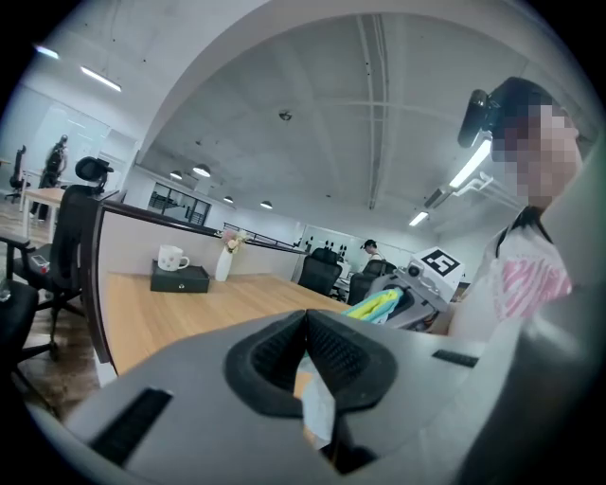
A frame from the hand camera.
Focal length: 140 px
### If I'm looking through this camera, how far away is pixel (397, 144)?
About 2.08 m

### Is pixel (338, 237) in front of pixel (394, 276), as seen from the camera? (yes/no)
No

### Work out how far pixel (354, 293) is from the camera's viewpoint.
About 1.27 m

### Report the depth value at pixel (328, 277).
About 1.75 m

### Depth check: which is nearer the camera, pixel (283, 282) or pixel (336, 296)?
Pixel (283, 282)

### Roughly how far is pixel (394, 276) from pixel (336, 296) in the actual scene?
About 2.07 m

